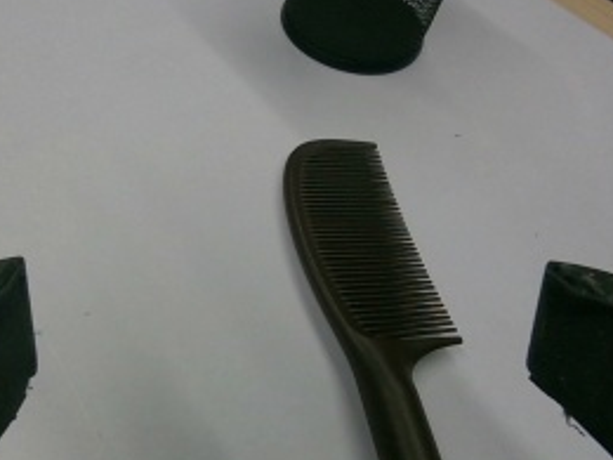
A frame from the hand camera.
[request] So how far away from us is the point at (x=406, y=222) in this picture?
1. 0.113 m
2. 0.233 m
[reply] 2
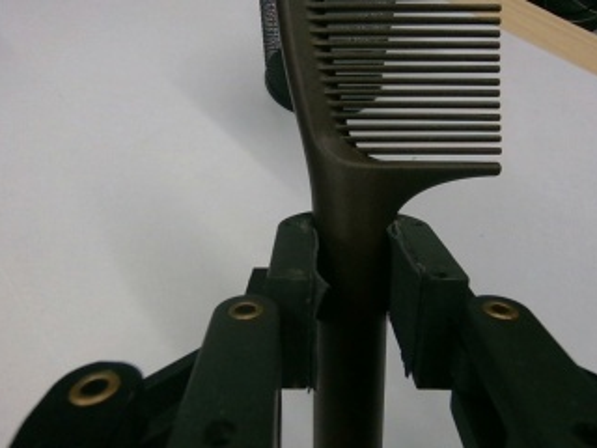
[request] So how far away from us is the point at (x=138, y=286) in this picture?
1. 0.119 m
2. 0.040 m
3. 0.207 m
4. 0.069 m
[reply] 3
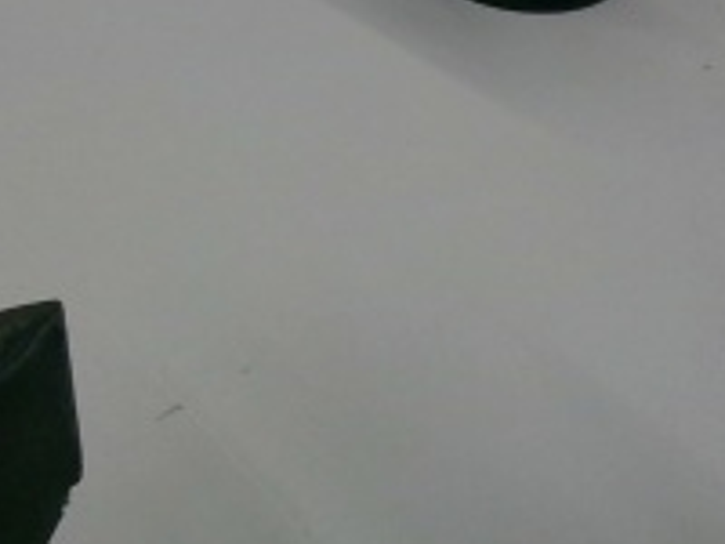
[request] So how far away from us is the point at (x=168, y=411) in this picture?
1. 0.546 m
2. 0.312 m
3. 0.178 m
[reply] 3
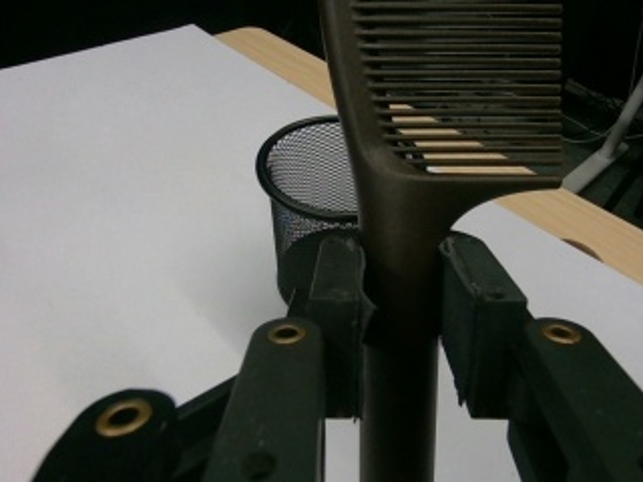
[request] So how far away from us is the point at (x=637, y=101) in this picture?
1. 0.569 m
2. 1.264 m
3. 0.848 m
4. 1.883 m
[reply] 2
